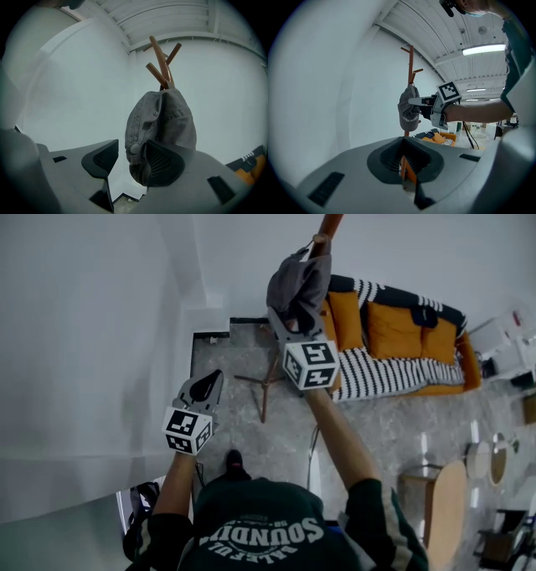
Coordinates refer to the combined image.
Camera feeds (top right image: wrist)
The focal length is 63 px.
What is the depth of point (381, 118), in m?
0.84
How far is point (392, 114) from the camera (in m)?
0.95
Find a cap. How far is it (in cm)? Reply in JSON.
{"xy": [408, 112], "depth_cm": 30.2}
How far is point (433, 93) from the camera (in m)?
1.81
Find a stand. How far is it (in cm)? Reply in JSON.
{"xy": [411, 69], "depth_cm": 41.0}
